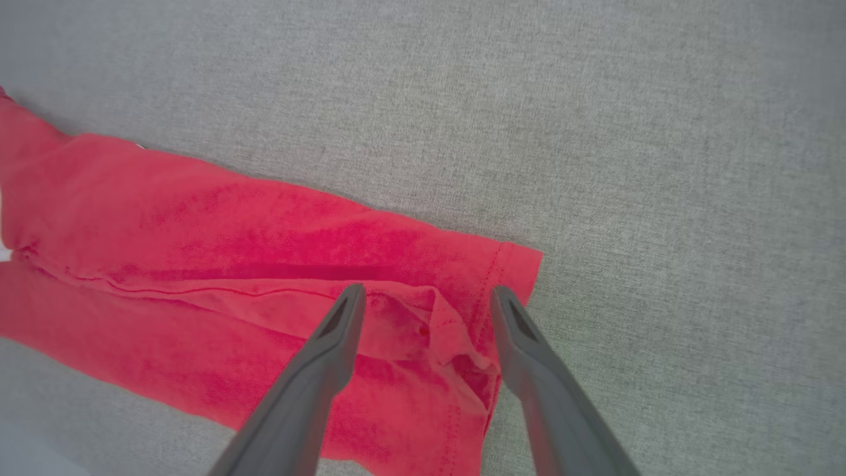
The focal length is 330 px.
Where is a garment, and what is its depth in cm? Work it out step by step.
Pixel: (186, 262)
Edge pixels: (199, 414), (269, 181)
Size in pixels = sqrt((269 - 199)**2 + (414 - 181)**2) = 243 px
Real size ~ 12.5 cm
Distance from the camera = focal length * real size / size in pixels = 330 * 12.5 / 243 = 17.0 cm
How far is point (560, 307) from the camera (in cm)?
14.4
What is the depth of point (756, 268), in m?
0.135
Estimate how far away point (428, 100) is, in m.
0.168
